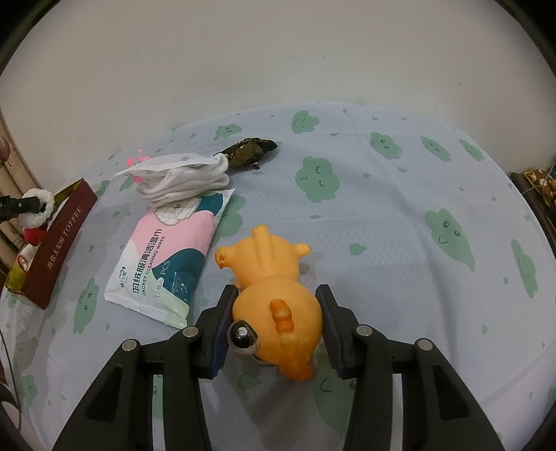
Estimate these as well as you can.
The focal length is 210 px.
Looking at this photo, is the spot at pixel 268,413 or the spot at pixel 355,342 farther from where the picture was taken?
A: the spot at pixel 268,413
B: the spot at pixel 355,342
A: the spot at pixel 268,413
Based on this photo, what's the distance between the spot at pixel 442,262 and the spot at pixel 152,215?
A: 25.4 cm
B: 13.2 cm
A: 25.4 cm
Which lies at the greater depth: the spot at pixel 442,262 or the spot at pixel 202,175?
A: the spot at pixel 202,175
B: the spot at pixel 442,262
A: the spot at pixel 202,175
What's the depth of the spot at pixel 152,215 in this frame?
A: 17.6 cm
B: 8.3 cm
C: 80.0 cm
D: 37.6 cm
A: 17.6 cm
